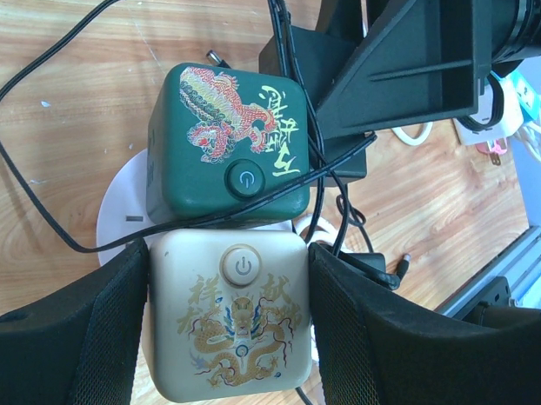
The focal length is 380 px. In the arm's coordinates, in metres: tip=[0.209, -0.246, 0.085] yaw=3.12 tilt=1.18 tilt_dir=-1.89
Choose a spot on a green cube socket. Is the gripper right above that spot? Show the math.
Green cube socket: pixel (227, 153)
Spot straight below the gripper: (231, 249)
Error right in the picture ≈ -0.017 m
Error up in the picture ≈ 0.031 m
Picture right, in the arm's axes = (cos(yaw), sin(yaw)) = (cos(3.12), sin(3.12)) = (-1.000, 0.022)
Picture up, in the arm's axes = (-sin(yaw), cos(yaw)) = (-0.022, -1.000)
Move = error right · picture right + error up · picture up = -0.017 · (-1.000, 0.022) + 0.031 · (-0.022, -1.000) = (0.016, -0.031) m
New position = tip + move = (0.209, -0.246) + (0.016, -0.031) = (0.225, -0.277) m
Distance to move = √(0.016² + (-0.031)²) = 0.035 m
Lined up (within 0.02 m)? 0.035 ≥ 0.02, so no
